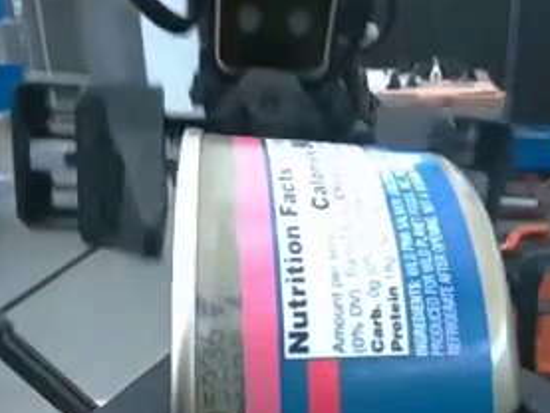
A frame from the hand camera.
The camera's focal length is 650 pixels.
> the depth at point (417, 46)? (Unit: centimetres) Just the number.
438.5
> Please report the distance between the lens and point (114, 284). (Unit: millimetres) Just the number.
3593
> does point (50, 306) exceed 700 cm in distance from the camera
no
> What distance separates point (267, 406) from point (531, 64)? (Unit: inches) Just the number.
183.4
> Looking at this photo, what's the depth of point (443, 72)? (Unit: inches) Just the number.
124.0
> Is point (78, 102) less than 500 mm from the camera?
yes
